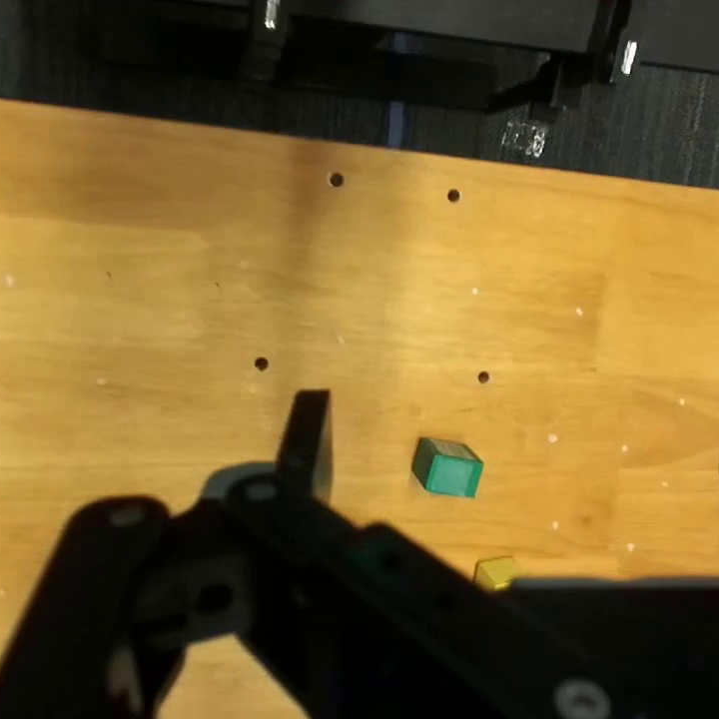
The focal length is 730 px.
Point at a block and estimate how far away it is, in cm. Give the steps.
Pixel: (446, 462)
Edge pixels: (412, 462), (480, 473)
Size in the image = √((480 - 412)² + (473 - 462)²) = 69 px
Physical size ≈ 5.0 cm
Depth = focal length × physical size / size in the image = 730 × 5.0 / 69 = 52.9 cm
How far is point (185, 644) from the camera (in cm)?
11.5
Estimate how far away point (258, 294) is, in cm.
49.5
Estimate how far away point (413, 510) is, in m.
0.548
